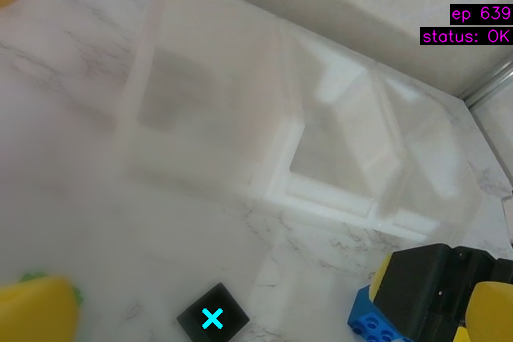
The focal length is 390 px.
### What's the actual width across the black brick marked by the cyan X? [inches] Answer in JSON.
{"value_in": 1.4}

